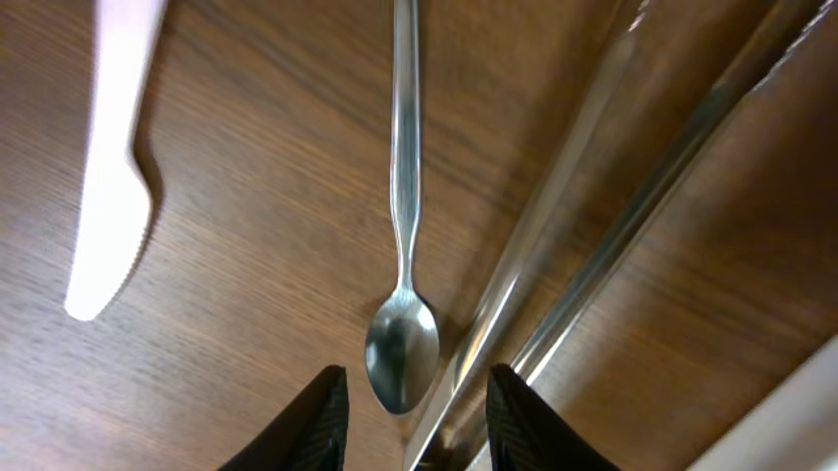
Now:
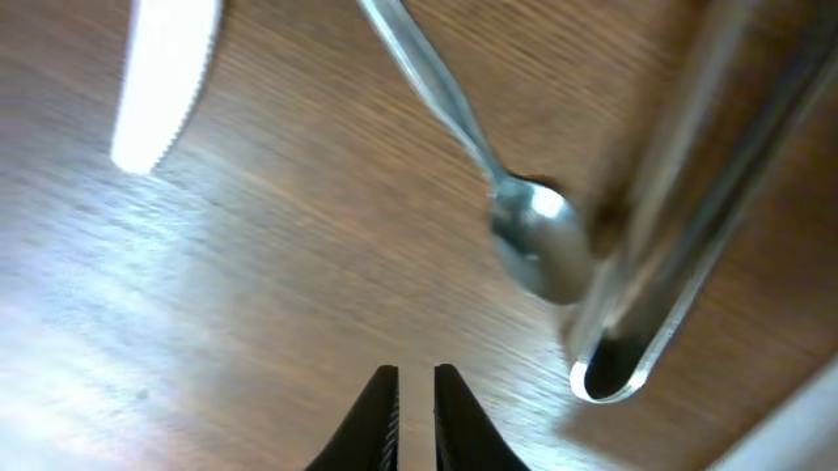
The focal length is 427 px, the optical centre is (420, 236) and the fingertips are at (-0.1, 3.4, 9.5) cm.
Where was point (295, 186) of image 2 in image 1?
[221, 335]
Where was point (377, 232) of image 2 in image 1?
[291, 372]
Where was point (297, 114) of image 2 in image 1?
[220, 284]
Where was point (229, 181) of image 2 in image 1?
[166, 328]
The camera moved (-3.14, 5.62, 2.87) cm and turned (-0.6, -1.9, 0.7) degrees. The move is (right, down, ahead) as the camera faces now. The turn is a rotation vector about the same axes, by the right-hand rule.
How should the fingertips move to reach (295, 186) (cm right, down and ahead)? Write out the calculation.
Same point in image 1: (221, 335)
Lens distortion: small
With the camera's turn undone = (221, 335) rotated by (0.6, 1.9, -0.7) degrees = (240, 331)
Disparity in y = 331 − 186 = 145 px
Pixels from centre = 331 − 236 = 95 px
Depth = (focal length × move down − pixels from centre × move ahead) / disparity = (427 × 5.62 − 95 × 2.87) / 145 = (2399.74 − 272.65) / 145 = 2127.09 / 145 = 14.7 cm
Right of the camera = (x − centre x) × depth / focal length = (295 − 420) × 14.7 / 427 = -4.3 cm
Down from the camera = (y − centre y) × depth / focal length = (186 − 236) × 14.7 / 427 = -1.7 cm
From the fingertips = (right, down, depth) − fingertips = (-4.3, -1.7, 14.7) − (-0.1, 3.4, 9.5) = (-4.2, -5.1, 5.2) cm
Between the fingers? no
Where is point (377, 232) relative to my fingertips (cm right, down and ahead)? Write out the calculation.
Same point in image 1: (291, 372)
Lens distortion: small
With the camera's turn undone = (291, 372) rotated by (0.6, 1.9, -0.7) degrees = (308, 367)
Disparity in y = 367 − 232 = 135 px
Pixels from centre = 367 − 236 = 131 px
Depth = (focal length × move down − pixels from centre × move ahead) / disparity = (427 × 5.62 − 131 × 2.87) / 135 = (2399.74 − 375.97) / 135 = 2023.77 / 135 = 15.0 cm
Right of the camera = (x − centre x) × depth / focal length = (377 − 420) × 15.0 / 427 = -1.5 cm
Down from the camera = (y − centre y) × depth / focal length = (232 − 236) × 15.0 / 427 = -0.1 cm
From the fingertips = (right, down, depth) − fingertips = (-1.5, -0.1, 15.0) − (-0.1, 3.4, 9.5) = (-1.4, -3.5, 5.5) cm
Between the fingers? no
